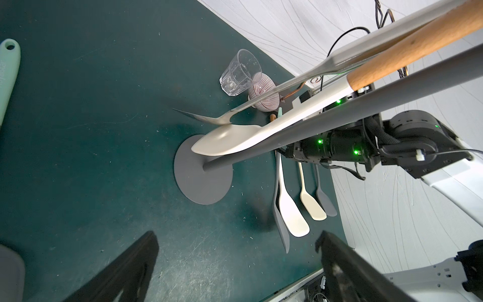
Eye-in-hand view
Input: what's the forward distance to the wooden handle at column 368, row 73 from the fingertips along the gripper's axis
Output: 7.8cm.
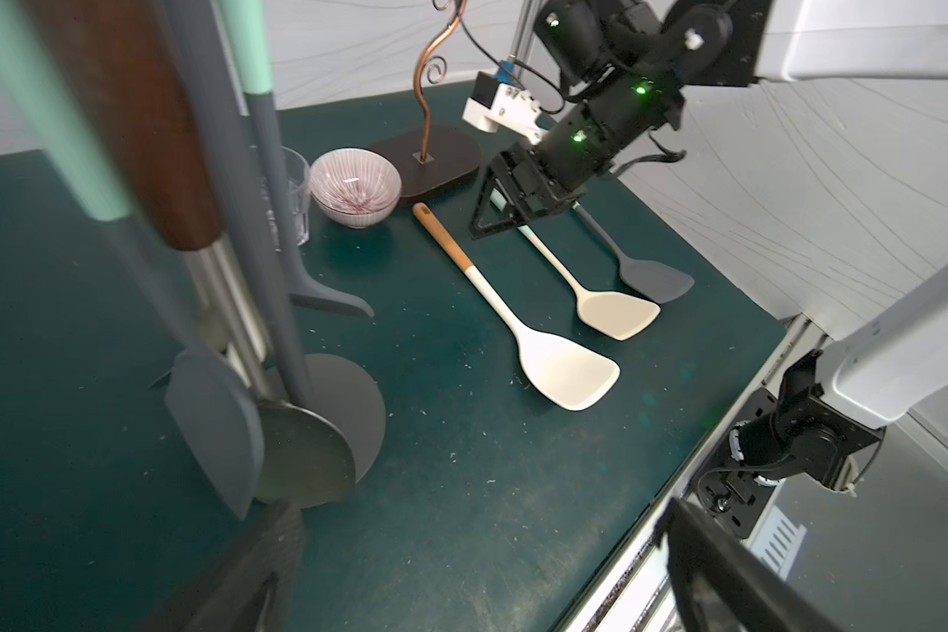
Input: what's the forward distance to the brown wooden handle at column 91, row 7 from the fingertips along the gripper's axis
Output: 2.3cm.
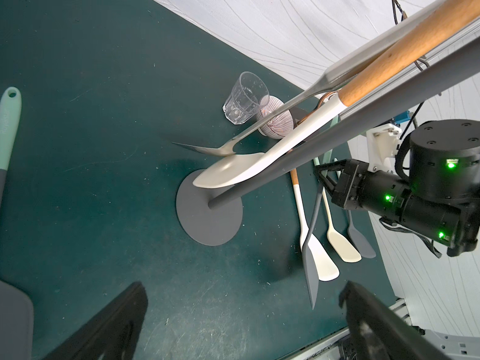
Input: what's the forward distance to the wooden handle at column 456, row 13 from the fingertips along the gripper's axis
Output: 7.9cm.
